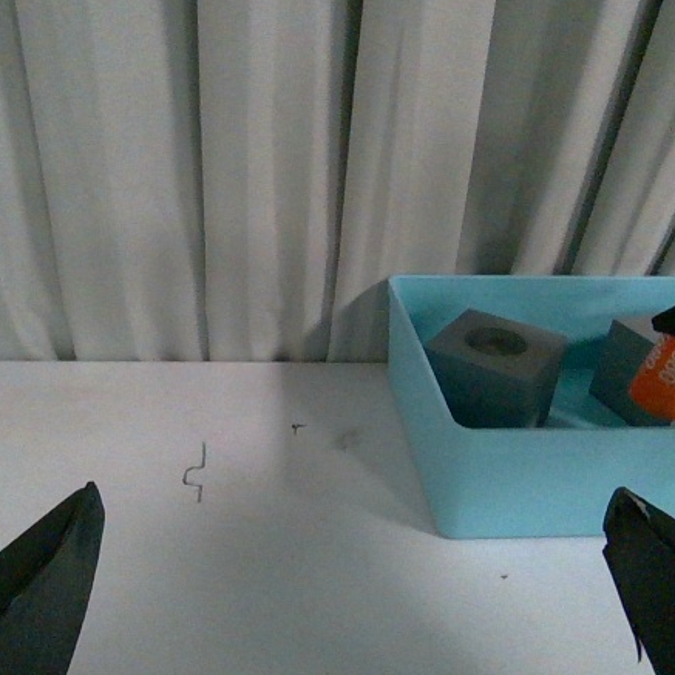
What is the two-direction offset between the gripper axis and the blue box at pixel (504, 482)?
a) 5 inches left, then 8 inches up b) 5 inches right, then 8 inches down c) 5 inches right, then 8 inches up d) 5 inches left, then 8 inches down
b

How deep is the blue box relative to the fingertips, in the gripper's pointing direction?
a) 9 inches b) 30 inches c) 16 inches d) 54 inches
a

